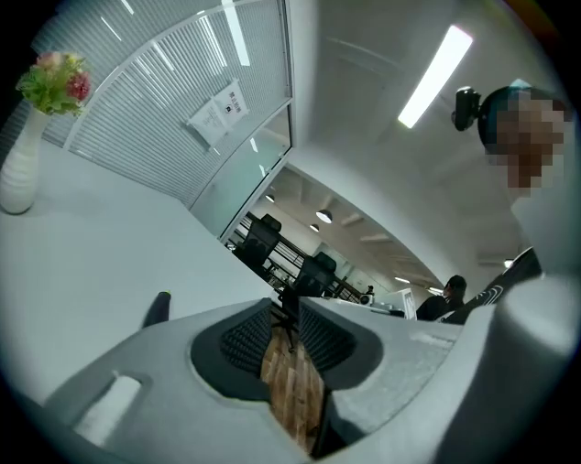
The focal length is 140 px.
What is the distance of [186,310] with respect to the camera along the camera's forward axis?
263 mm

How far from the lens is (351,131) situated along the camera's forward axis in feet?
7.706

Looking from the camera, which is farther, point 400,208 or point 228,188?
point 400,208

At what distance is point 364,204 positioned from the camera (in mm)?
2245

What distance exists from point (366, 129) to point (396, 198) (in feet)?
4.760

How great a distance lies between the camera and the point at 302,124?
1.835m

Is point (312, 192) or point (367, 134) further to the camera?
point (312, 192)

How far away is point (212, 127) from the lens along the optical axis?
82.8 cm

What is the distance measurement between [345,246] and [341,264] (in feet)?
2.110

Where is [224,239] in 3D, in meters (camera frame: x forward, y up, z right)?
(2.334, -0.133, -1.173)

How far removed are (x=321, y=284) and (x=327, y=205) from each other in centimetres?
347.4

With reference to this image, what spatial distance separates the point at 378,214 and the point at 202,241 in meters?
2.591

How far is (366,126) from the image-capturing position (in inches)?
81.02

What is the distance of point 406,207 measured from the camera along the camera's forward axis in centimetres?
222.8

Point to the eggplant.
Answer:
(159, 308)

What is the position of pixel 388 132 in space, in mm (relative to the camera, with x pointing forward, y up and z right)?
(1859, 1793, 1762)

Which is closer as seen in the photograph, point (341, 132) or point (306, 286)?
point (306, 286)

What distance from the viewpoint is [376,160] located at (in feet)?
7.579
